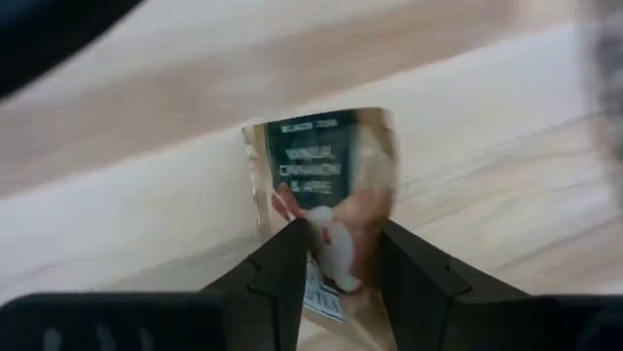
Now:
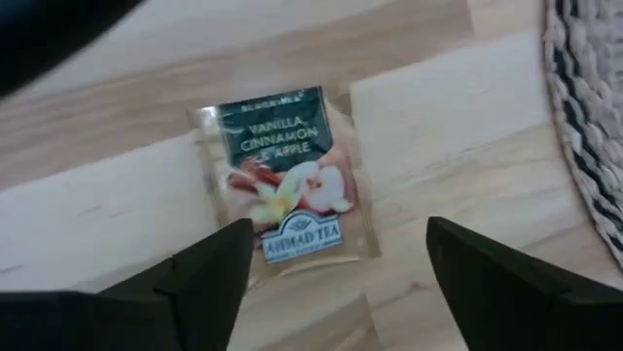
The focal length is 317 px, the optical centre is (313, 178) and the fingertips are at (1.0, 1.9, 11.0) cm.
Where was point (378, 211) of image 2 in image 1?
[412, 207]
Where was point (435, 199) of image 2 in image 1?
[472, 193]
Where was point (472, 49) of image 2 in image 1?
[512, 44]
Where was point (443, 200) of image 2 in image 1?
[479, 194]
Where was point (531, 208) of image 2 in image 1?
[568, 201]
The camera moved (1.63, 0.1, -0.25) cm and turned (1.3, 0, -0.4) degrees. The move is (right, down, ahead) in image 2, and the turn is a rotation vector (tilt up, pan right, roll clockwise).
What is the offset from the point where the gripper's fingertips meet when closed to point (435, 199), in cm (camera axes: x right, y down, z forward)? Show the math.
In image 1: (472, 193)
Lens distortion: small
With the camera's turn undone = (472, 193) rotated by (-1.3, 0, 0.4) degrees = (472, 201)
Disparity in x = 472 − 435 = 37 px
Pixels from centre = 472 − 313 = 159 px
Depth = (focal length × move right − pixels from centre × move ahead) ÷ disparity = (317 × 1.63 − 159 × (-0.25)) ÷ 37 = (516.71 − (-39.75)) ÷ 37 = 556.46 ÷ 37 = 15.0 cm
Right of the camera = (x − centre x) × depth ÷ focal length = (435 − 313) × 15.0 ÷ 317 = 5.8 cm
Down from the camera = (y − centre y) × depth ÷ focal length = (199 − 178) × 15.0 ÷ 317 = 1.0 cm
From the fingertips = (right, down, depth) − fingertips = (5.8, 1.0, 15.0) − (1.0, 1.9, 11.0) = (4.8, -0.9, 4.0) cm
Would the fingertips close on that exact spot? no
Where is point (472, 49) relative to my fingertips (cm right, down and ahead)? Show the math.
In image 1: (512, 44)
Lens distortion: small
With the camera's turn undone = (512, 44) rotated by (-1.3, 0, 0.4) degrees = (511, 54)
Disparity in x = 511 − 472 = 39 px
Pixels from centre = 511 − 313 = 198 px
Depth = (focal length × move right − pixels from centre × move ahead) ÷ disparity = (317 × 1.63 − 198 × (-0.25)) ÷ 39 = (516.71 − (-49.5)) ÷ 39 = 566.21 ÷ 39 = 14.5 cm
Right of the camera ≈ 7.4 cm
Down from the camera ≈ -6.0 cm
From the fingertips = (right, down, depth) − fingertips = (7.4, -6.0, 14.5) − (1.0, 1.9, 11.0) = (6.4, -7.9, 3.5) cm
Would the fingertips close on that exact spot? no
